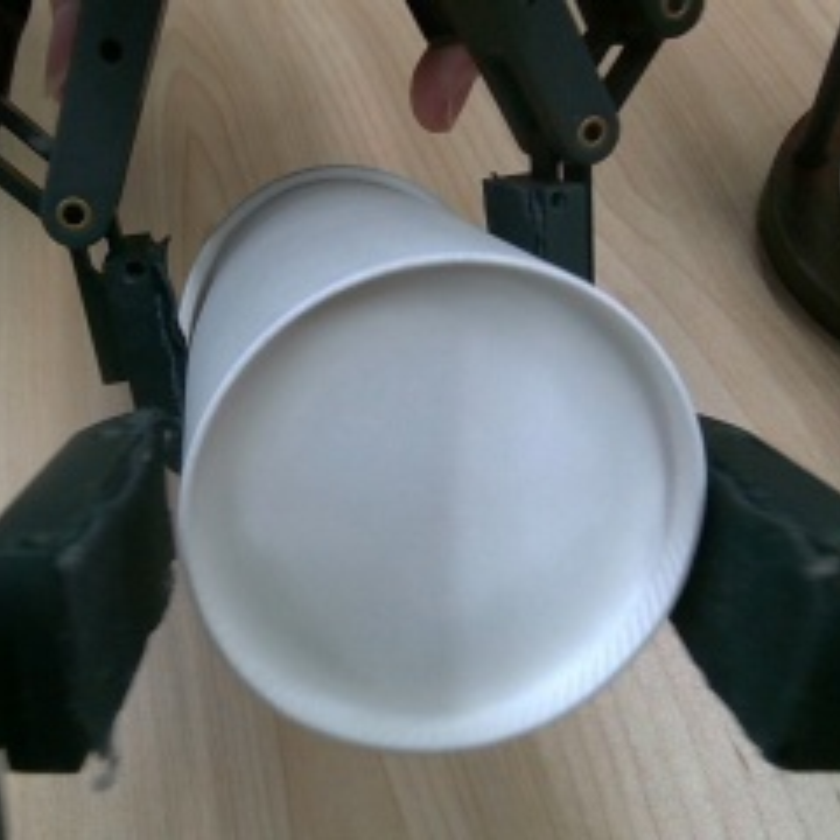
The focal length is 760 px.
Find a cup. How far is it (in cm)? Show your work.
Pixel: (442, 488)
Edges: (187, 455), (702, 464)
Span in pixels = sqrt((702 - 187)^2 + (464 - 455)^2) = 515 px
Real span: about 5.1 cm
Distance = focal length * real span / span in pixels = 760 * 5.1 / 515 = 7.5 cm
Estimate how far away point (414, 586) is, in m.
0.080
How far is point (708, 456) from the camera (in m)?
0.083
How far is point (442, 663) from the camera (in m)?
0.082
